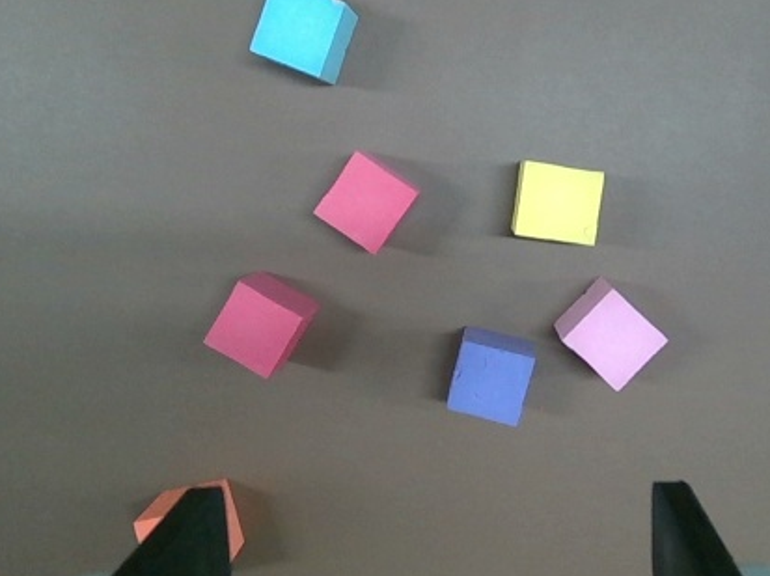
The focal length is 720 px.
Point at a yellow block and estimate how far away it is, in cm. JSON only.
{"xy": [556, 207], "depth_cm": 56.2}
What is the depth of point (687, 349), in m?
0.635
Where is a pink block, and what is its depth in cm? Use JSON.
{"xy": [366, 200], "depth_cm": 56.2}
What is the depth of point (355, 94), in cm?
61.3
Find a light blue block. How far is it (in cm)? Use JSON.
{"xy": [304, 27], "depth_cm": 55.1}
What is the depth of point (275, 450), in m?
0.641
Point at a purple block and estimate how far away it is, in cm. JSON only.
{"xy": [495, 366], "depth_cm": 57.4}
